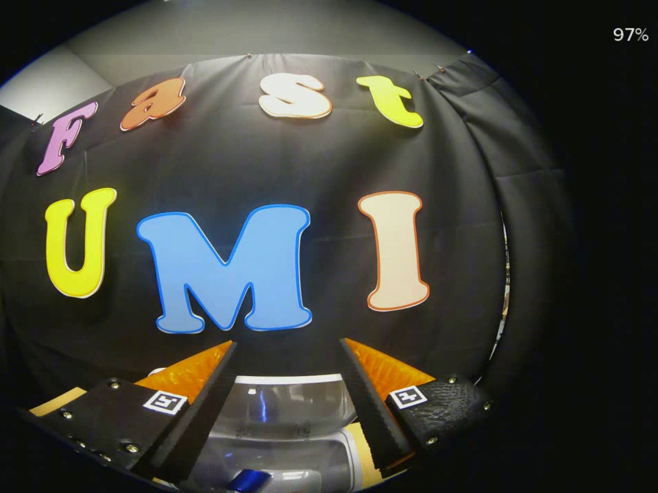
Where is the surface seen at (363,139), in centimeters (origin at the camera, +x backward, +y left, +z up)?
(-47.6, -9.7, 29.6)

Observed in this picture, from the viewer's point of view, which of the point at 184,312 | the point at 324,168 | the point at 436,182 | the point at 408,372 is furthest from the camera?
the point at 436,182

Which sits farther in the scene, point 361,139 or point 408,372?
point 361,139

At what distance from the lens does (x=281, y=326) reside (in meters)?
0.40

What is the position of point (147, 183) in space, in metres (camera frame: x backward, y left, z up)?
(-0.325, 0.376, 0.161)

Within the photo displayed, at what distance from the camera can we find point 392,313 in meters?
0.46

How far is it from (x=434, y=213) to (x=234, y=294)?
1.657 feet

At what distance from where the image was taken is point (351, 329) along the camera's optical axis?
17.19 inches

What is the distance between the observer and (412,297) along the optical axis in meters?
0.47

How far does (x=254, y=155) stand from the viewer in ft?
1.32

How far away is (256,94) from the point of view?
0.42m

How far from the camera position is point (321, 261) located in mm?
427

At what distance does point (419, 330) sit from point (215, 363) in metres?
0.50

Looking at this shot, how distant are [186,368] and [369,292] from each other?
1.314 ft

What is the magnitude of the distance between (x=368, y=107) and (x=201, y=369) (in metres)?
0.69

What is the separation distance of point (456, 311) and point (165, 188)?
0.78 meters

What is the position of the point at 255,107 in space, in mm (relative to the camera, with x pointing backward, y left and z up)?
(-414, 161, 396)

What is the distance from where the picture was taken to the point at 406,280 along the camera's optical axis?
47.3 centimetres

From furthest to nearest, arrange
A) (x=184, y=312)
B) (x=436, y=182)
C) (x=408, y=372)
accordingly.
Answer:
(x=436, y=182), (x=184, y=312), (x=408, y=372)

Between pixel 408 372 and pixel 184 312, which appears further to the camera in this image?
pixel 184 312

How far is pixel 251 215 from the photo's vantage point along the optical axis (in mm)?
391

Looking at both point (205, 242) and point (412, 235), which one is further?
point (412, 235)

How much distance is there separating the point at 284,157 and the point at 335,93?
0.31 m
